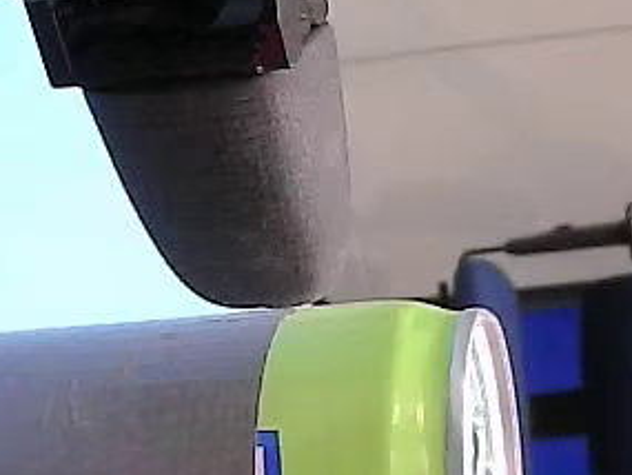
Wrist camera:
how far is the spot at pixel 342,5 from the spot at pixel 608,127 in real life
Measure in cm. 51.2 cm
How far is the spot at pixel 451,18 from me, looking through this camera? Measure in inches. 100.1 in
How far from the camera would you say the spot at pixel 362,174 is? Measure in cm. 269.1 cm
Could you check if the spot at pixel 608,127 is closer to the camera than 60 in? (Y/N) N
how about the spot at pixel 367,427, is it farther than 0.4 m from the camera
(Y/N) N
